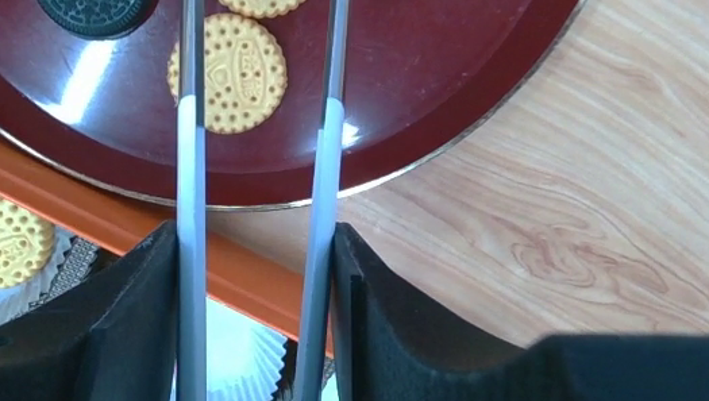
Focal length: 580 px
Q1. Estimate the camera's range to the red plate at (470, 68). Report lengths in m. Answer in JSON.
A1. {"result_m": 0.258}

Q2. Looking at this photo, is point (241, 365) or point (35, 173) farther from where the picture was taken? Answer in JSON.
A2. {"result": "point (241, 365)"}

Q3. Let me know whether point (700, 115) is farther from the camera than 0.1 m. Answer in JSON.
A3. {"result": true}

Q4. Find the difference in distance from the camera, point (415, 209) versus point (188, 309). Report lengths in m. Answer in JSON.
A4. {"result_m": 0.153}

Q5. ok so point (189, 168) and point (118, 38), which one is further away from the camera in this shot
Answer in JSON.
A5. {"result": "point (118, 38)"}

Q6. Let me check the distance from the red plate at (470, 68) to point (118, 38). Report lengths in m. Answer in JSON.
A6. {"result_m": 0.151}

